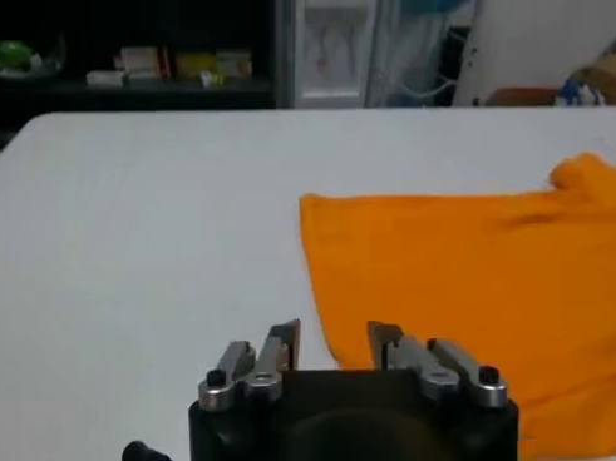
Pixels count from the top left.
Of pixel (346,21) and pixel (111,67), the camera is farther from pixel (111,67).
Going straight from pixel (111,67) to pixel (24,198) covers 1.54 m.
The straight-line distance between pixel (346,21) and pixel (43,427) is 1.55 m.
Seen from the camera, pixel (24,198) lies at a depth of 0.45 m.
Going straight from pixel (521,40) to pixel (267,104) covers 1.31 m.
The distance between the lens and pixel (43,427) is 0.26 m.
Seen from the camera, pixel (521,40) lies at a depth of 2.01 m.
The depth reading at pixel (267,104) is 1.72 m.
